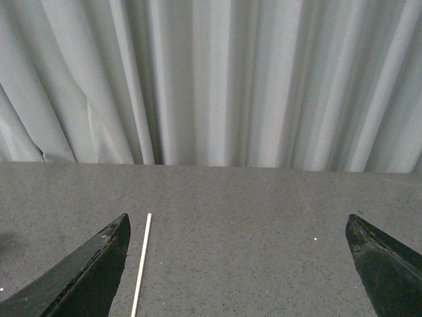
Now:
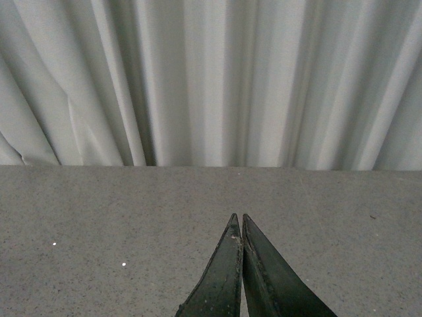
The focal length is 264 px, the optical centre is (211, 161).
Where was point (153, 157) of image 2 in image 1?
[162, 157]
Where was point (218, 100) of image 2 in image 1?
[222, 105]
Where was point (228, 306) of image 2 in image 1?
on the gripper
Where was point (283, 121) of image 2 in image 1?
[280, 125]
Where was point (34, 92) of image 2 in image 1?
[57, 96]
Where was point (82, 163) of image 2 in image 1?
[96, 161]
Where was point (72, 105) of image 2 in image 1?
[91, 107]
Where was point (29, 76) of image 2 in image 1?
[54, 81]
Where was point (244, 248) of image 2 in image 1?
on the gripper
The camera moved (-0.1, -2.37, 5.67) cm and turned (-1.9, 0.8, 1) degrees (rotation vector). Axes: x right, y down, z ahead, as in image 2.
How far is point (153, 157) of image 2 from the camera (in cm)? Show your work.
Same point in image 1: (162, 157)
Lens distortion: small
Without the rotation = (162, 157) rotated by (1.9, -0.8, -1) degrees = (158, 149)
Disparity in y = 149 - 157 = -8 px, too small to triangulate
Estimated depth: about 65.5 cm
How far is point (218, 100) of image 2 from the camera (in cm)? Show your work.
Same point in image 1: (222, 105)
Lens distortion: small
Without the rotation = (222, 105) rotated by (1.9, -0.8, -1) degrees = (217, 96)
Disparity in y = 96 - 100 = -4 px, too small to triangulate
Estimated depth: about 55.1 cm
